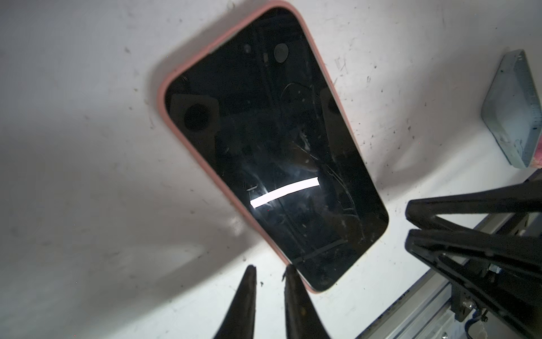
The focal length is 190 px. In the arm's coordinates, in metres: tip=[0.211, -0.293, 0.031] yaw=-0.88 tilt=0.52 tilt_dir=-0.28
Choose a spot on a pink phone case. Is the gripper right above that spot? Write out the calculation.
Pink phone case: at (179, 71)
Spot straight below the gripper: (252, 250)
Gap right in the image ≈ -0.033 m
Gap up in the image ≈ 0.089 m
Image right, in the arm's axes = (cos(yaw), sin(yaw)) = (cos(-0.88), sin(-0.88)) = (0.637, -0.771)
Image up, in the arm's axes = (-sin(yaw), cos(yaw)) = (0.771, 0.637)
Move = gap right × image right + gap up × image up = -0.033 × (0.637, -0.771) + 0.089 × (0.771, 0.637) = (0.048, 0.082) m
New position = tip + move = (0.211, -0.293) + (0.048, 0.082) = (0.259, -0.211) m
Length of the move = √(0.048² + 0.082²) = 0.095 m
Lined up (within 0.02 m)? 0.095 ≥ 0.02, so no
